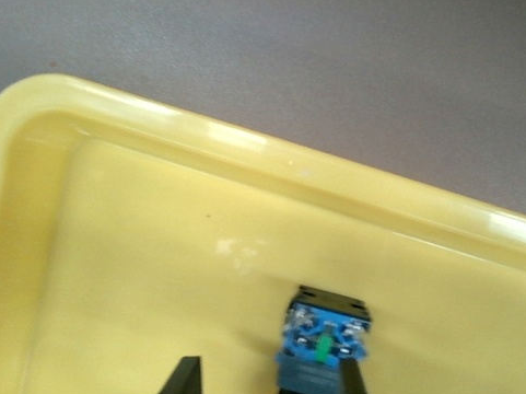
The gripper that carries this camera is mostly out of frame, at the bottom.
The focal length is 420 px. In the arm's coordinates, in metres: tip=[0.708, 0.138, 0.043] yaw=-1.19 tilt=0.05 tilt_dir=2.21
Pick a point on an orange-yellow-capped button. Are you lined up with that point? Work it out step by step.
Orange-yellow-capped button: pixel (318, 383)
Spot straight below the gripper: (275, 361)
Error right in the picture ~ 0.019 m
Error up in the picture ~ -0.008 m
Picture right, in the arm's axes = (cos(yaw), sin(yaw)) = (cos(-1.19), sin(-1.19)) = (0.372, -0.928)
Picture up, in the arm's axes = (-sin(yaw), cos(yaw)) = (0.928, 0.372)
Move = error right * picture right + error up * picture up = 0.019 * (0.372, -0.928) + (-0.008) * (0.928, 0.372) = (0.000, -0.021) m
Target = tip + move = (0.708, 0.138) + (0.000, -0.021) = (0.708, 0.117) m
Distance to move = sqrt(0.000**2 + (-0.021)**2) = 0.021 m
Lined up (within 0.02 m)? 0.021 >= 0.02, so no
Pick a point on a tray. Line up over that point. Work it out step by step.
Tray: pixel (110, 235)
Spot straight below the gripper: (275, 361)
Error right in the picture ~ -0.080 m
Error up in the picture ~ 0.050 m
Picture right, in the arm's axes = (cos(yaw), sin(yaw)) = (cos(-1.19), sin(-1.19)) = (0.372, -0.928)
Picture up, in the arm's axes = (-sin(yaw), cos(yaw)) = (0.928, 0.372)
Move = error right * picture right + error up * picture up = -0.080 * (0.372, -0.928) + 0.050 * (0.928, 0.372) = (0.017, 0.093) m
Target = tip + move = (0.708, 0.138) + (0.017, 0.093) = (0.725, 0.231) m
Distance to move = sqrt(0.017**2 + 0.093**2) = 0.095 m
Lined up to begin with (within 0.02 m)? 0.095 >= 0.02, so no
